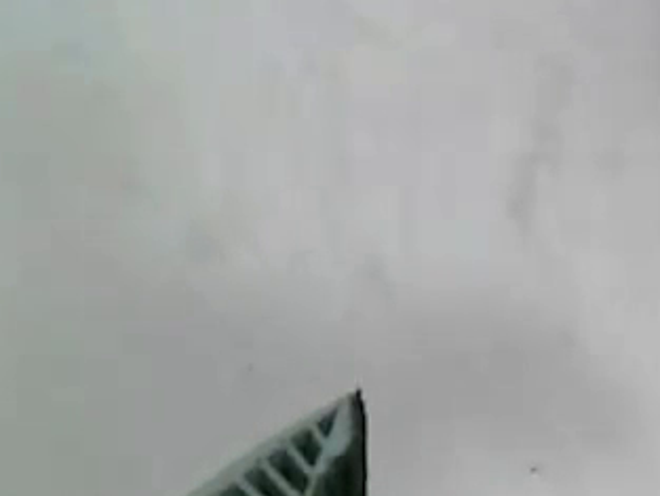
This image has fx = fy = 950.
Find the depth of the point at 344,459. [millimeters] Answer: 113mm
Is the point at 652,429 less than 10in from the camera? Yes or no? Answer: yes
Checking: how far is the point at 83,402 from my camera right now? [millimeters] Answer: 207mm
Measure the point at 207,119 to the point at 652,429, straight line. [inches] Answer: 4.5in
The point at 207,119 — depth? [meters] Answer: 0.212m
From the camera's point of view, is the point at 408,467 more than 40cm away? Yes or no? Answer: no
